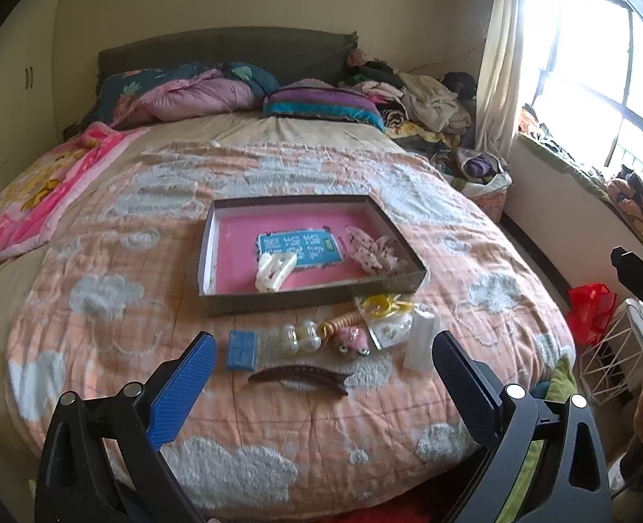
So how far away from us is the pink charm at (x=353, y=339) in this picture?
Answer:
28.3 centimeters
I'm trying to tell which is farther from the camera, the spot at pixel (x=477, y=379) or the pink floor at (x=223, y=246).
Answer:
The pink floor at (x=223, y=246)
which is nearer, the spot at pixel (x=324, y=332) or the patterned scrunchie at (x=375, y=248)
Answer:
The spot at pixel (x=324, y=332)
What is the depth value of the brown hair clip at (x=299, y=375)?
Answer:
26.5 centimeters
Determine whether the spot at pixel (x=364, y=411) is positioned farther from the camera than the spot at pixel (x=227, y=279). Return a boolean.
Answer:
False
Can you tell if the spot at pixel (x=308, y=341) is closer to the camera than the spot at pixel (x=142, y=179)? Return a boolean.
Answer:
True
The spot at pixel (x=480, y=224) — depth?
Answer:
57.0 centimeters
